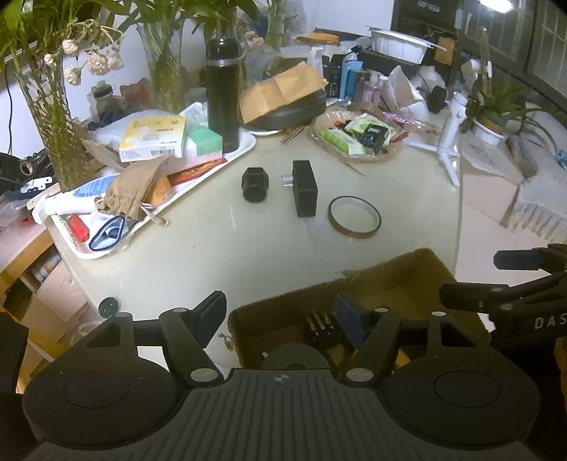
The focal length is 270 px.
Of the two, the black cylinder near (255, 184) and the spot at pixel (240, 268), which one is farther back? The black cylinder near (255, 184) is the more distant one.
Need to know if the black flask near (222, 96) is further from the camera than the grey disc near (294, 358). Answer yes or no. yes
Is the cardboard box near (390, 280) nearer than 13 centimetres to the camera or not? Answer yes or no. no
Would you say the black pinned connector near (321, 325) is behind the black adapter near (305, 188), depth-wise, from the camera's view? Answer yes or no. no
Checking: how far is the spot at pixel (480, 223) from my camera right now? It's 110.3 centimetres away.
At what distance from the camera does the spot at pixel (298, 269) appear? Looks like 34.5 centimetres.
